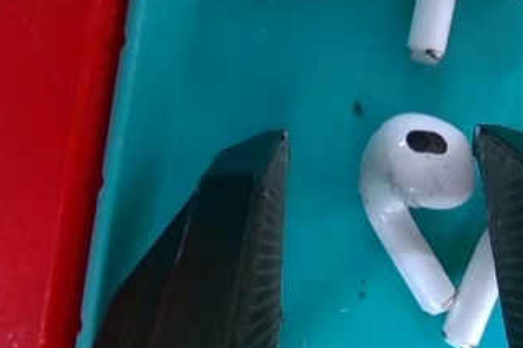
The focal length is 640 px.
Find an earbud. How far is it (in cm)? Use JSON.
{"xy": [417, 162], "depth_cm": 10.9}
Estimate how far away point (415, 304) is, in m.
0.122
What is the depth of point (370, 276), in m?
0.122
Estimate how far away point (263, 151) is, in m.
0.089
